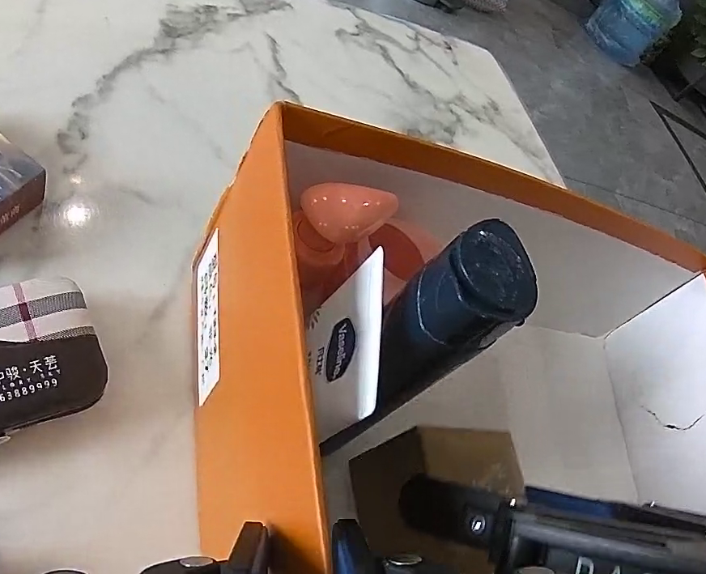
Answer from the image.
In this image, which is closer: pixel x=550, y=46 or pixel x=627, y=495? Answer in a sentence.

It's pixel x=627, y=495.

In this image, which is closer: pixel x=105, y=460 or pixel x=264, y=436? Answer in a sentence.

It's pixel x=264, y=436.

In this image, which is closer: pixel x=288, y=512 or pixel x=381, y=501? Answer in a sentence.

It's pixel x=288, y=512.

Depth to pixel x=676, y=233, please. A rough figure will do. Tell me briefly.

Maybe 161 cm.

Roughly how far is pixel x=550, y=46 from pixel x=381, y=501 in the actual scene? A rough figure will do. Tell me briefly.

About 202 cm, straight-line.

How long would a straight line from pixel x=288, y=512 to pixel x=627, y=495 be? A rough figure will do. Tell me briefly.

roughly 30 cm

